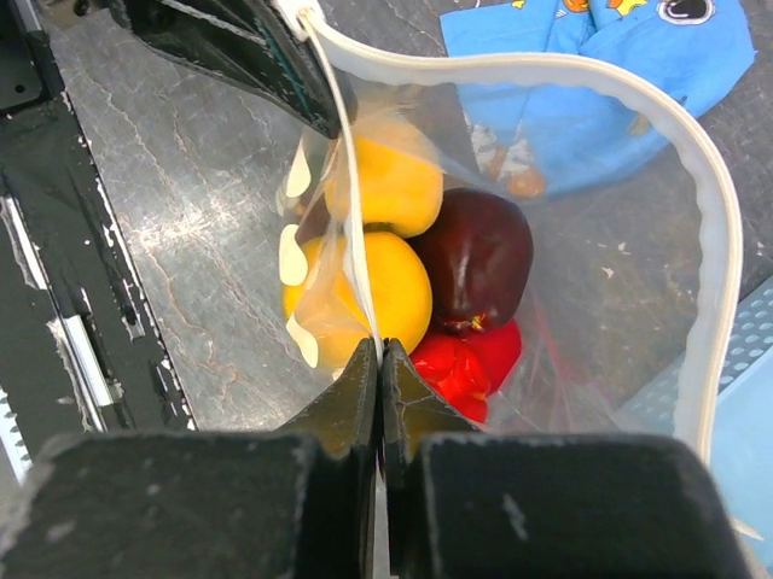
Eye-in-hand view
forward TCP travel left to the red fruit at (476, 252) - 9 cm
left or right from the jaws to the yellow fruit at (404, 274) - right
sideways offset of the red fruit at (476, 252) from fingertips - 5 cm to the right
axial distance tip to the yellow fruit at (404, 274) - 7 cm
